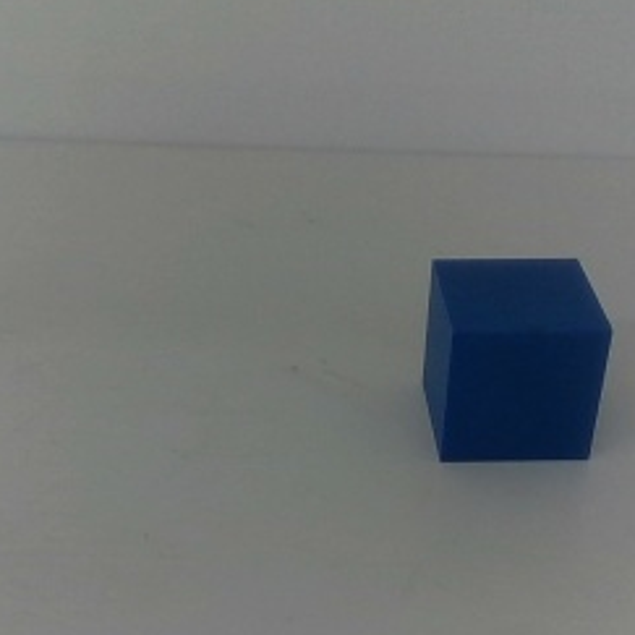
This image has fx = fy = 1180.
> Hey, how wide's the blue cube at (518,361), in m?
~0.062m
> Please report the distance between the lens and the blue cube at (518,361). Report lengths in m.
~0.377m
